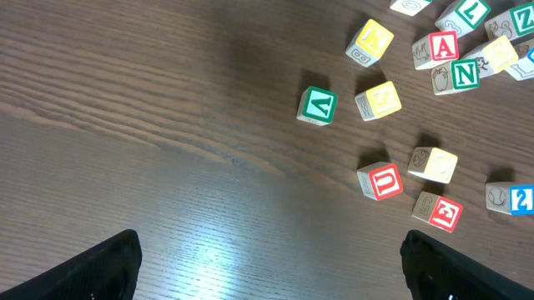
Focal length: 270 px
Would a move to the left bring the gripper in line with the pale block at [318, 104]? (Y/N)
N
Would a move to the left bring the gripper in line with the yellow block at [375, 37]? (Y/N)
N
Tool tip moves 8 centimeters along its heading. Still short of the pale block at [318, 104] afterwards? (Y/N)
Y
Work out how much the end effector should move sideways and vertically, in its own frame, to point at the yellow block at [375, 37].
right: 106 millimeters / up: 55 millimeters
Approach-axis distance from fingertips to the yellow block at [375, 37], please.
about 218 millimeters
